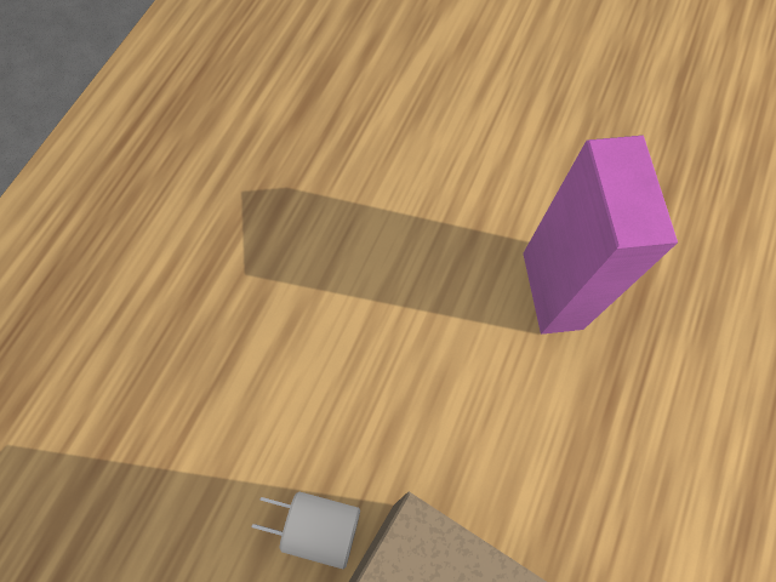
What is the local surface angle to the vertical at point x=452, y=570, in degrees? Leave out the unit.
90
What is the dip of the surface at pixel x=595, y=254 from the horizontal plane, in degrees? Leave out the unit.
90
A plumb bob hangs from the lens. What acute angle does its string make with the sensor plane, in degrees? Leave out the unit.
69
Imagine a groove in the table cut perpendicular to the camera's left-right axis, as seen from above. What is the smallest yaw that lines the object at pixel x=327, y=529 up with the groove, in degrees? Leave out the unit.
80
